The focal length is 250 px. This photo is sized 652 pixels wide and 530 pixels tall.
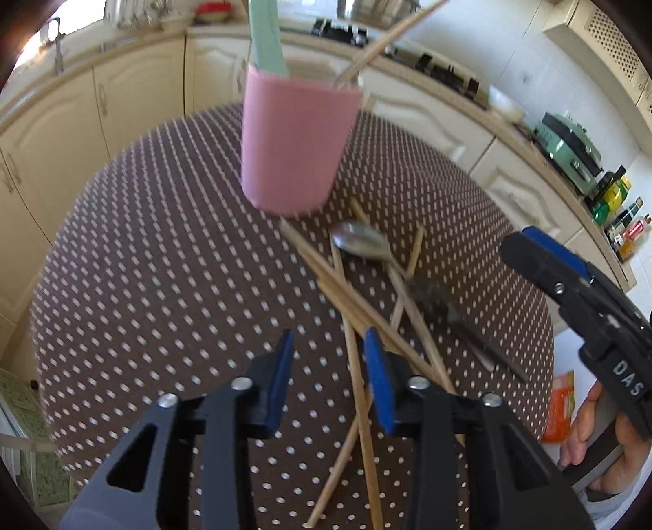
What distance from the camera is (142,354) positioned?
0.385ft

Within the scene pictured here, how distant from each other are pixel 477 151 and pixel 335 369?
69.0 cm

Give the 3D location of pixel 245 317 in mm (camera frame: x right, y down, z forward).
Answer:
(-52, 28, 150)

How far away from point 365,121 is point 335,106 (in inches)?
10.58

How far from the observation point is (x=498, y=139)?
0.48m

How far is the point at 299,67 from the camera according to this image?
15.0 centimetres

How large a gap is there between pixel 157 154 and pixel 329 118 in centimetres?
20.2

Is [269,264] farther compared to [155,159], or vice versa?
[155,159]

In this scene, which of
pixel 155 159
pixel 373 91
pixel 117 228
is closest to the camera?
pixel 117 228

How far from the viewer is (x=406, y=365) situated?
0.09 m

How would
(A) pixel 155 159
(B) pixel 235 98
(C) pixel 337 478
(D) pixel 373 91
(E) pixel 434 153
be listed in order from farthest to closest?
(B) pixel 235 98
(D) pixel 373 91
(E) pixel 434 153
(A) pixel 155 159
(C) pixel 337 478

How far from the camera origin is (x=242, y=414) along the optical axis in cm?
6.4

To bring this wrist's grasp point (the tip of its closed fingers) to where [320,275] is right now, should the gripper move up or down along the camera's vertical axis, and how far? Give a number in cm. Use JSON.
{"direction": "up", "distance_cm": 3.3}

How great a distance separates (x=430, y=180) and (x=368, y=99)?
477 mm

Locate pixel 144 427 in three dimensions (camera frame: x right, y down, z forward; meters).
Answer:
(-0.054, 0.046, 0.048)

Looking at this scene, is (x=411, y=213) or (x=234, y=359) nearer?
(x=234, y=359)

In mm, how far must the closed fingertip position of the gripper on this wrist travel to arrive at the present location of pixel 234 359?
58

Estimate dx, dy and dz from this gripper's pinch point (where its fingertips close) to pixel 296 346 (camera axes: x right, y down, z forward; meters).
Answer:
(-0.019, 0.011, 0.019)

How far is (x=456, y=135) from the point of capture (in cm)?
54.4

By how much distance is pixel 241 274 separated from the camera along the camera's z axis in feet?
0.54

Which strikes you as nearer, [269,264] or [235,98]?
[269,264]

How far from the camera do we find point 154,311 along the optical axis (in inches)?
5.25

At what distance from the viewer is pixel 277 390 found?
0.254 ft

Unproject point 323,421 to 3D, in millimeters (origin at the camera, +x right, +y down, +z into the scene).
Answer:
(-3, 87, 129)

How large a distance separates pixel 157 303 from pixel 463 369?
0.23 metres

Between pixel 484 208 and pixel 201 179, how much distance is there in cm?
36.5

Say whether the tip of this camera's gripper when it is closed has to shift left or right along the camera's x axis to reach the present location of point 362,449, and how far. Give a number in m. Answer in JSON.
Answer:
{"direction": "right", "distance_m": 0.020}
